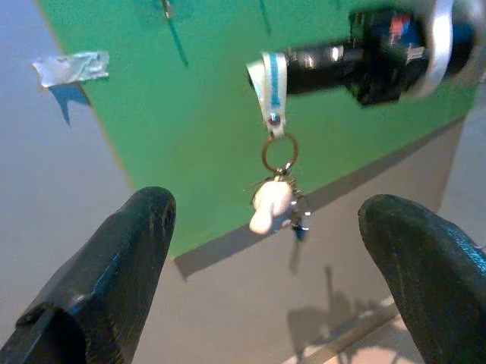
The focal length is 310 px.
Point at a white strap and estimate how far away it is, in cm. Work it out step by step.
Pixel: (267, 72)
Opposite edges: (266, 53), (266, 127)
Span in pixels = 127 - 53 = 74 px
True span ≈ 4.4 cm
Distance from the camera = focal length × true span / span in pixels = 310 × 4.4 / 74 = 18.4 cm
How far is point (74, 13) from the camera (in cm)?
25.8
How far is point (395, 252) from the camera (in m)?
0.083
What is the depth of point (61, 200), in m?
0.336
